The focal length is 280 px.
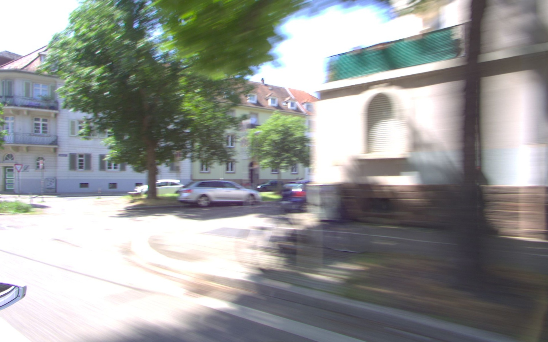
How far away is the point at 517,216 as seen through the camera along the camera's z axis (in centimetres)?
633

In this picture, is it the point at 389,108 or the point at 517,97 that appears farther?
the point at 389,108

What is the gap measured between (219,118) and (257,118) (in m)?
21.6

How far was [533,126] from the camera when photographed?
6.22 metres

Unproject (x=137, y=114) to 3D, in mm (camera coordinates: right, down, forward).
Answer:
(-7528, -3274, 15392)

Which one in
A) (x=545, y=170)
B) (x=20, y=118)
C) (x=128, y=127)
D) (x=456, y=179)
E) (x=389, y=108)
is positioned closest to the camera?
(x=456, y=179)

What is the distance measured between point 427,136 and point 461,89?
180 inches

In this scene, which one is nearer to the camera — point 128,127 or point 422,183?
point 422,183

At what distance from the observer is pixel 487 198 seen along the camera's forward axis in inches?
124

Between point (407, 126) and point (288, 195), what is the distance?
5.65 meters

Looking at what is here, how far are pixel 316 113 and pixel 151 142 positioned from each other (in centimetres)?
1220

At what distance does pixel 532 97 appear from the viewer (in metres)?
6.22

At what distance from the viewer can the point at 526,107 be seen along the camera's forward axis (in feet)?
20.6

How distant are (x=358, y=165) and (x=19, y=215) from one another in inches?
543

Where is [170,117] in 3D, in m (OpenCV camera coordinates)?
(-6.00, -3.24, 16.14)

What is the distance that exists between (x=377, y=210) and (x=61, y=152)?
3165 cm

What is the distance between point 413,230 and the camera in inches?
286

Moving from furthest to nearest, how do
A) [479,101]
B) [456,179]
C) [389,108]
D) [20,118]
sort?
[20,118]
[389,108]
[456,179]
[479,101]

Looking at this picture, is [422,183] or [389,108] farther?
[389,108]

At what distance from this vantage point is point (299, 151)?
2264 cm

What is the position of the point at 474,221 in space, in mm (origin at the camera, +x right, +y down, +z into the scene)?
(2280, 494, 3188)

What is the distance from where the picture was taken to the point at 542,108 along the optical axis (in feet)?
20.2

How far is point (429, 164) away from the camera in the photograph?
7311 mm
